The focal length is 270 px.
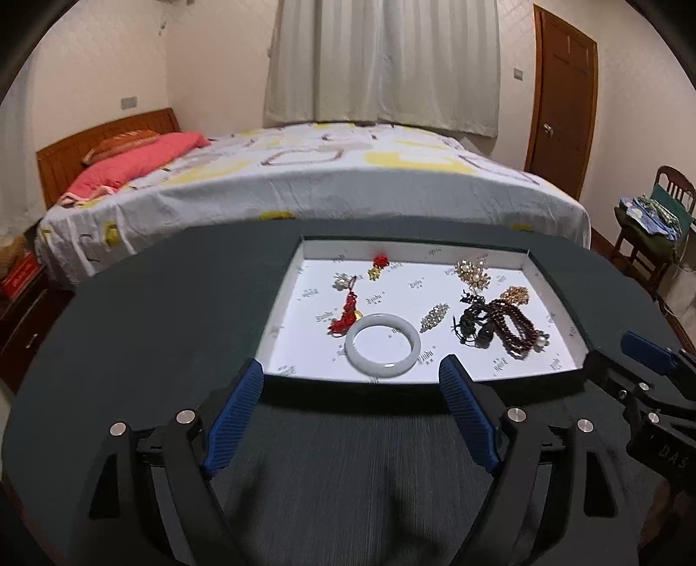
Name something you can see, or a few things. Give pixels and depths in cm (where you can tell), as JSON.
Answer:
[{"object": "dark green desk", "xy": [152, 314], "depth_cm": 27.7}, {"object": "pale white stone bangle", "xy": [383, 344]}, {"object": "red knotted cord charm", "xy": [346, 311]}, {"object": "shallow white paper-lined tray", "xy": [561, 314], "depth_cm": 24.4}]

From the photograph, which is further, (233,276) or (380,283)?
(233,276)

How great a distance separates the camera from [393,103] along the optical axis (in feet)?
4.769

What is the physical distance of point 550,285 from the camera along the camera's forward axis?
0.270m

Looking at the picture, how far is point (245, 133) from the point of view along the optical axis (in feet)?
4.945

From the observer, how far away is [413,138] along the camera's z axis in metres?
1.044

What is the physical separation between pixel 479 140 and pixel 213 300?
6.800 feet

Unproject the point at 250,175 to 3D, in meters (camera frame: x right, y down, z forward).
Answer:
(-0.221, -0.253, 0.519)

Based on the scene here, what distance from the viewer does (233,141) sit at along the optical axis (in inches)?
47.90

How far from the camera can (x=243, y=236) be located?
446 mm

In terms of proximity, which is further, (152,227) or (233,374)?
(152,227)

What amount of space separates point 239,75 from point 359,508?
2.227 m

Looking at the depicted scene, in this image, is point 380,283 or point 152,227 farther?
point 152,227

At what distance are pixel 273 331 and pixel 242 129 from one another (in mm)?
1981

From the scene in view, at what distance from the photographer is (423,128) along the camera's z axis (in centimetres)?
155.1

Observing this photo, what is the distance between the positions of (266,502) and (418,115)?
1.958 meters

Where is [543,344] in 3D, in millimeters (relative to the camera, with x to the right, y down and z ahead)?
(201, 56, 221)

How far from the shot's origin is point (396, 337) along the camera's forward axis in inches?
9.81
